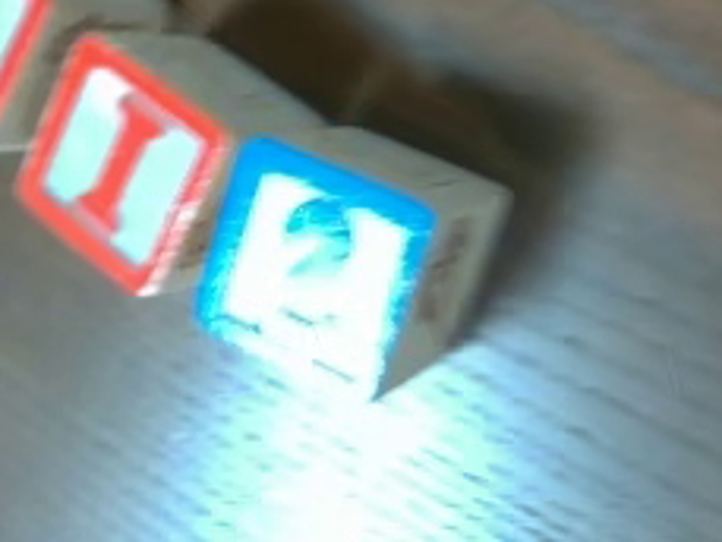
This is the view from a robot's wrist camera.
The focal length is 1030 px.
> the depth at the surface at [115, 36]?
roughly 0.151 m
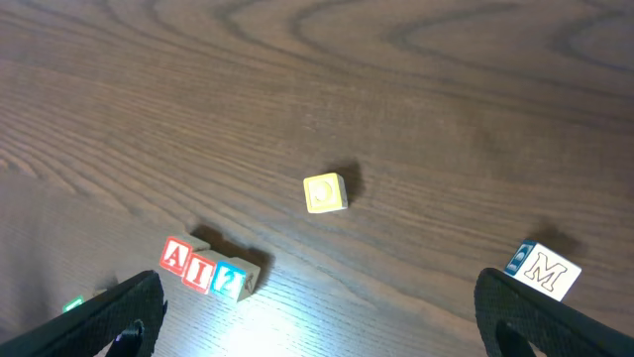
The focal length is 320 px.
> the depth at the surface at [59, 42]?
roughly 0.436 m
